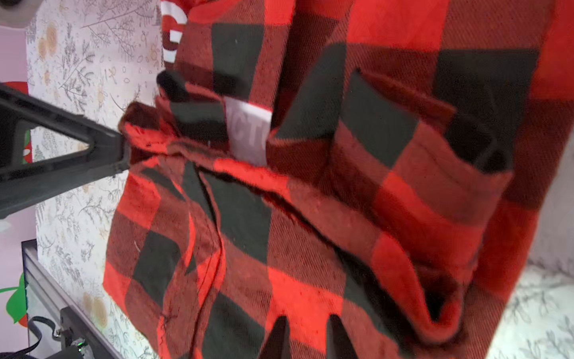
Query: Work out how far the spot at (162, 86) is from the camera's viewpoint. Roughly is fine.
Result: Around 16 centimeters.
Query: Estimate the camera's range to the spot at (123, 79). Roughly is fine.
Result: It's roughly 30 centimeters from the lens.
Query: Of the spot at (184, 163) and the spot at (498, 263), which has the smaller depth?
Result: Going with the spot at (498, 263).
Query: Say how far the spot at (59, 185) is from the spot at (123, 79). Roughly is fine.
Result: approx 19 centimeters
